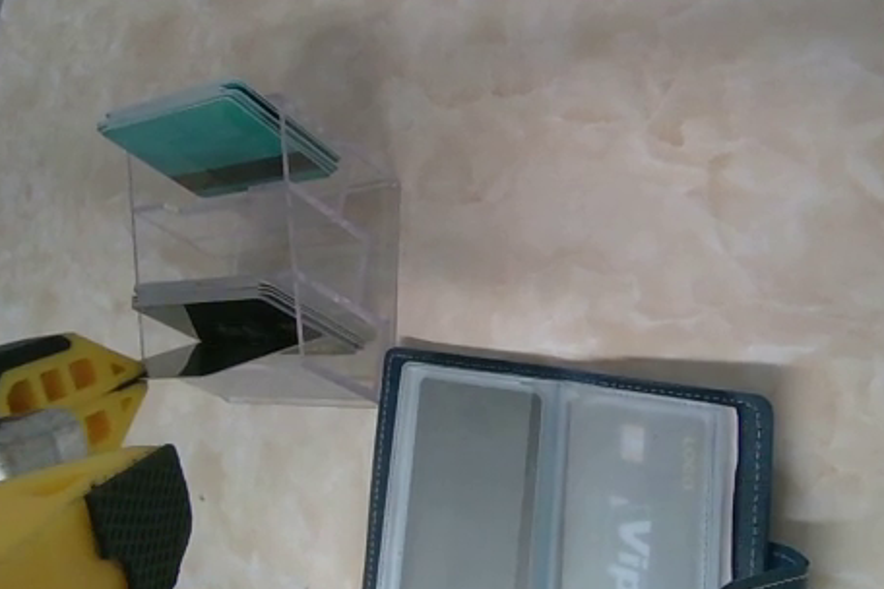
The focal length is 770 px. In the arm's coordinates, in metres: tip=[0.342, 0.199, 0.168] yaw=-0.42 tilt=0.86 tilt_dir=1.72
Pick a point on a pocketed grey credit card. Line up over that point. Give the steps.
Pocketed grey credit card: pixel (644, 551)
Spot straight below the gripper: (840, 425)
Error right in the picture ~ -0.058 m
Error up in the picture ~ -0.038 m
Picture right, in the arm's axes = (cos(yaw), sin(yaw)) = (cos(-0.42), sin(-0.42)) = (0.913, -0.408)
Picture up, in the arm's axes = (-sin(yaw), cos(yaw)) = (0.408, 0.913)
Move = error right * picture right + error up * picture up = -0.058 * (0.913, -0.408) + (-0.038) * (0.408, 0.913) = (-0.068, -0.011) m
Goal = tip + move = (0.342, 0.199) + (-0.068, -0.011) = (0.274, 0.188) m
Distance to move = sqrt((-0.068)**2 + (-0.011)**2) = 0.069 m
Lined up before the move (within 0.02 m)? 0.069 >= 0.02, so no
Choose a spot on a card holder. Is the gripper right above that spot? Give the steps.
Card holder: pixel (563, 508)
Spot straight below the gripper: (840, 425)
Error right in the picture ~ -0.087 m
Error up in the picture ~ -0.028 m
Picture right, in the arm's axes = (cos(yaw), sin(yaw)) = (cos(-0.42), sin(-0.42)) = (0.913, -0.408)
Picture up, in the arm's axes = (-sin(yaw), cos(yaw)) = (0.408, 0.913)
Move = error right * picture right + error up * picture up = -0.087 * (0.913, -0.408) + (-0.028) * (0.408, 0.913) = (-0.091, 0.010) m
Goal = tip + move = (0.342, 0.199) + (-0.091, 0.010) = (0.251, 0.209) m
Distance to move = sqrt((-0.091)**2 + 0.010**2) = 0.092 m
Lined up (within 0.02 m)? 0.092 >= 0.02, so no
